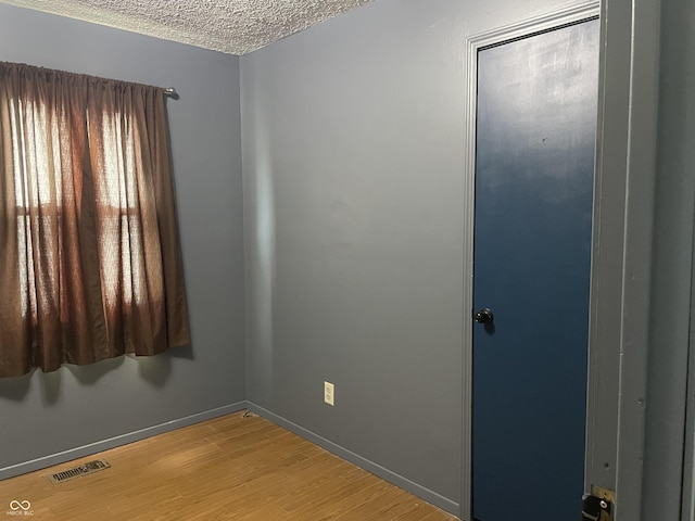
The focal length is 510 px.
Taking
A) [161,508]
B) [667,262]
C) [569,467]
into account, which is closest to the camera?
[667,262]

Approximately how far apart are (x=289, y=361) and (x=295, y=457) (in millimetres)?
606

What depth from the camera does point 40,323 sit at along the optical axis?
2729 mm

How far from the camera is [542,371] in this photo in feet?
6.73

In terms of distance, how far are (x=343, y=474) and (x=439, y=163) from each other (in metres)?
1.71

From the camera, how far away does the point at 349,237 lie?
2.83 meters

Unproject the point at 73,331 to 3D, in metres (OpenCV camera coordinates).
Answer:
(-1.52, 0.40, 2.86)

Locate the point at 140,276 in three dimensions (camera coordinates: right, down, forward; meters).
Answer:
(-1.23, 0.09, 3.06)

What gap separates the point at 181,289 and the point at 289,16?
1.75m

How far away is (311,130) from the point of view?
3.02 meters

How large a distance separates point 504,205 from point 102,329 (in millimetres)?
2290

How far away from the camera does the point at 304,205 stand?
122 inches

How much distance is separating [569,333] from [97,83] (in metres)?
2.73

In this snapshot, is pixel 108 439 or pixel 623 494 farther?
pixel 108 439

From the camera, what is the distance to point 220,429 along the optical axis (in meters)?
3.36

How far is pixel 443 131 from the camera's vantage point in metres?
2.32

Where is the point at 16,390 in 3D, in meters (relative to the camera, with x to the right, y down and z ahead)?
(-1.77, 0.69, 2.75)

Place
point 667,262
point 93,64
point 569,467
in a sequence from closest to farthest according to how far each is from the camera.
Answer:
point 667,262 → point 569,467 → point 93,64

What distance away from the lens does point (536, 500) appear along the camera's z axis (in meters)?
2.10

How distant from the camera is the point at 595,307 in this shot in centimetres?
59

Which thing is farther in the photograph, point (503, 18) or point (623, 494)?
point (503, 18)

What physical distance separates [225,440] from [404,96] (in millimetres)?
2283

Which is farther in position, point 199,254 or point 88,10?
point 199,254
